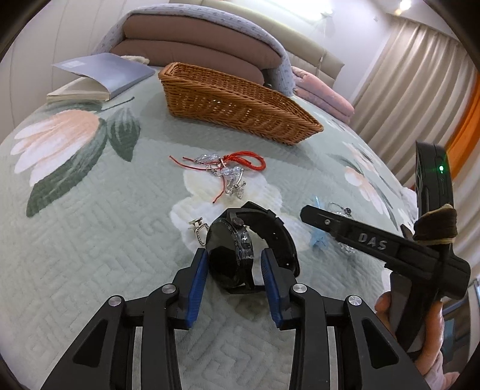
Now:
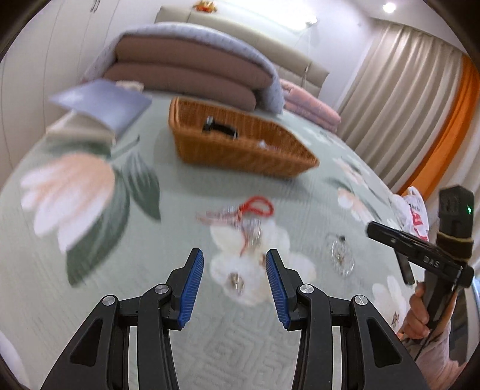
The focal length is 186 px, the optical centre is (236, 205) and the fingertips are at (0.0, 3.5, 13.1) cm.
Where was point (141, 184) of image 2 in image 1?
[121, 131]
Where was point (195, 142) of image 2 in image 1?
[184, 91]
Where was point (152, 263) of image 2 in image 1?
[111, 199]
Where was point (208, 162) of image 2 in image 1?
[198, 117]
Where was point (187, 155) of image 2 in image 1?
[174, 106]
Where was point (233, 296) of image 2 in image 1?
[191, 244]
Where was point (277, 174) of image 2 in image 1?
[275, 137]
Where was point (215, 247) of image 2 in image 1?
[184, 191]
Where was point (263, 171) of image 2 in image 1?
[260, 132]
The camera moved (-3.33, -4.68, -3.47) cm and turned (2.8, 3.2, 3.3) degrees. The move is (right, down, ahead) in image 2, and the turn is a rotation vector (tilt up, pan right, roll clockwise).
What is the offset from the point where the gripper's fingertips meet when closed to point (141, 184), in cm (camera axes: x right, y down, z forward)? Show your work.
Match in image 1: (121, 131)
Lens distortion: too large to triangulate
Depth by eye ≈ 21.3 cm
Right of the camera ≈ -12.1 cm
Down from the camera ≈ -2.6 cm
From the fingertips = (right, down, depth) − fingertips = (-12.1, -2.6, 21.3) − (0.0, 3.5, 13.1) = (-12.1, -6.1, 8.2) cm
Between the fingers? no
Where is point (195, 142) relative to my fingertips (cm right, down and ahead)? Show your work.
Match in image 1: (184, 91)
Lens distortion: too large to triangulate
Depth by eye ≈ 23.8 cm
Right of the camera ≈ -5.6 cm
Down from the camera ≈ -8.5 cm
From the fingertips = (right, down, depth) − fingertips = (-5.6, -8.5, 23.8) − (0.0, 3.5, 13.1) = (-5.6, -12.0, 10.7) cm
Between the fingers? no
